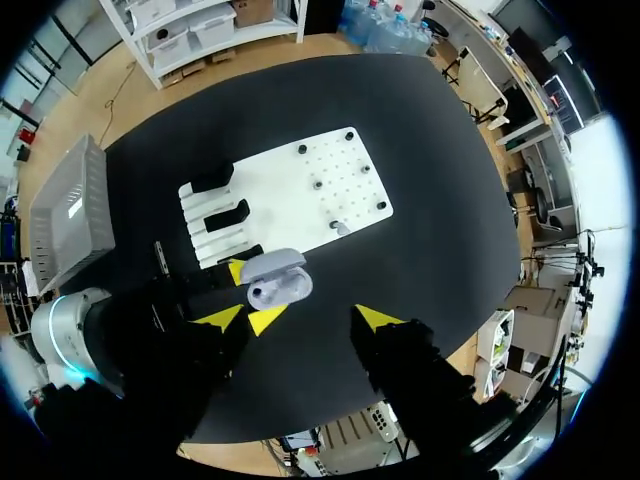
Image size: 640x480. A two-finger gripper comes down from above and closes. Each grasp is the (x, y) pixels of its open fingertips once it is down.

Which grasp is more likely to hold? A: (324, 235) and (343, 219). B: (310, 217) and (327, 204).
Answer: A

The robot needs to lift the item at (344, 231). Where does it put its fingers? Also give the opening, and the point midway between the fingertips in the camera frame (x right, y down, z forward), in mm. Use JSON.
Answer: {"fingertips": [[326, 238], [345, 221]], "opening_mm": 36, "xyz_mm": [39, -5, 288]}

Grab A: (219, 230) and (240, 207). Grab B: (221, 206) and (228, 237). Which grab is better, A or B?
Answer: B

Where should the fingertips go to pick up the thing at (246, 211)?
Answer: [[225, 205], [235, 233]]

